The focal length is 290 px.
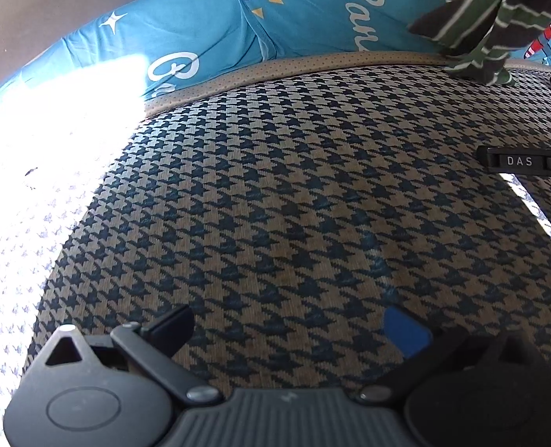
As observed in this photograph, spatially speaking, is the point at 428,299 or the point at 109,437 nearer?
the point at 109,437

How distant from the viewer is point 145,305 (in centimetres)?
17.8

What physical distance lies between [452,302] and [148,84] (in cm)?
43.8

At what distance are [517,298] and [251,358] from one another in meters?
0.169

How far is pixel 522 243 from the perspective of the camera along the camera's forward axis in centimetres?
15.7

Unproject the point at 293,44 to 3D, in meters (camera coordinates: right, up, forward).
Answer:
(0.022, 0.254, 0.356)

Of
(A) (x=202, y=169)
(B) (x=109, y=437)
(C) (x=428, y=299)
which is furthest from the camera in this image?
(A) (x=202, y=169)

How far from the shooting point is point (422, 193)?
0.660 feet

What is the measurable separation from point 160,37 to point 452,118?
1.275ft

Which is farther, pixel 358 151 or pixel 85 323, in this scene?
pixel 358 151

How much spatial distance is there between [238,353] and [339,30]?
16.67 inches

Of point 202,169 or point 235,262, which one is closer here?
point 235,262

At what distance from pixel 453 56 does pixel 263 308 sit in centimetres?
47.5

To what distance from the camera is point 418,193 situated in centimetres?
20.2

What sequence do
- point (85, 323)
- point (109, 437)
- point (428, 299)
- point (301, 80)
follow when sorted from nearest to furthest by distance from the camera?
1. point (109, 437)
2. point (428, 299)
3. point (85, 323)
4. point (301, 80)

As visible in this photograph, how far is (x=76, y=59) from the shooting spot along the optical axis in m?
0.312

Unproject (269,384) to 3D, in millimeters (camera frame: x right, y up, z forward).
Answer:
(-4, -83, 135)

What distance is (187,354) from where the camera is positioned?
15.2 centimetres

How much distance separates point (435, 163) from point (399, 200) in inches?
2.41

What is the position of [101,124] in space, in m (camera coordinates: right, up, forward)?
(-0.261, 0.150, 0.364)

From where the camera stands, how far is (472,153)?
223 mm

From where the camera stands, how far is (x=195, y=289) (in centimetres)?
18.0

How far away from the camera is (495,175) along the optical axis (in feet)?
0.666
